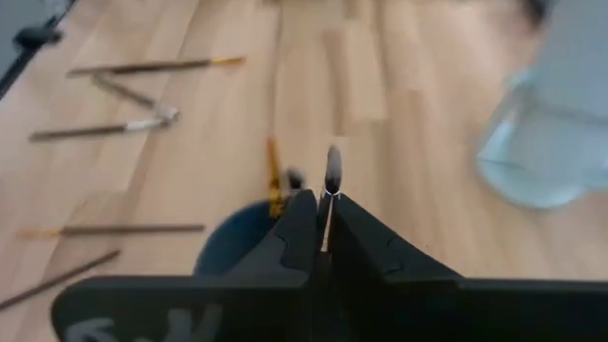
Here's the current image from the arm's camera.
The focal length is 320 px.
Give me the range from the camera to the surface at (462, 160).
About 0.339 metres.
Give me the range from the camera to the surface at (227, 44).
About 0.442 metres.
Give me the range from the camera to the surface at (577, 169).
About 0.242 metres.
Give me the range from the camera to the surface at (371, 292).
About 0.066 metres.
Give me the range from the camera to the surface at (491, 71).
About 0.421 metres.
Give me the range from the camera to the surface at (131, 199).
About 0.304 metres.
